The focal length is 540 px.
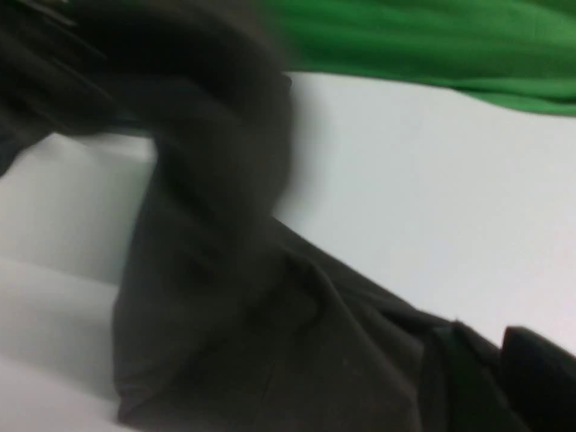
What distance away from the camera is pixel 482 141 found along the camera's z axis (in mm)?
526

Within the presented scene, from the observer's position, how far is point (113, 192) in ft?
1.808

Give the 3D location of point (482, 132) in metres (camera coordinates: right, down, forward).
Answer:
(0.187, -0.080, 0.532)

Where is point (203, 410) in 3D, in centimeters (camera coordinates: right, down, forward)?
(-6.4, 14.9, 41.2)

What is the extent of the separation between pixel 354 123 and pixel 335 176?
0.223 ft

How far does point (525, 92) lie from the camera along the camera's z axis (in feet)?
1.783

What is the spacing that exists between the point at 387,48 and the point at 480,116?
0.115m

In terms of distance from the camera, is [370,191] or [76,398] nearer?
[76,398]

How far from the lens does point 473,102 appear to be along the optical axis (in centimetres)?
55.4

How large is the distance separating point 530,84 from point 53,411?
1.718 feet

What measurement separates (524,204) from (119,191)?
15.14 inches

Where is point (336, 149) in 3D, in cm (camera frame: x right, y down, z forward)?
(4.8, -6.6, 54.5)

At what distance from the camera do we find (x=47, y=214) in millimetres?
549

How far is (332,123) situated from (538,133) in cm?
19.6

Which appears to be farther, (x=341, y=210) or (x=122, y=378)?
(x=341, y=210)

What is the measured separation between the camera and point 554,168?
500 mm

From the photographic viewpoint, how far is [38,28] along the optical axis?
0.219 metres

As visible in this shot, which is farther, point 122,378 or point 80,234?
point 80,234

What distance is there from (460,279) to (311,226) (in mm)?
137

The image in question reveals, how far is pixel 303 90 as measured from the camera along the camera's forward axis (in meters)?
0.595

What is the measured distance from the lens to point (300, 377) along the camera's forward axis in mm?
413
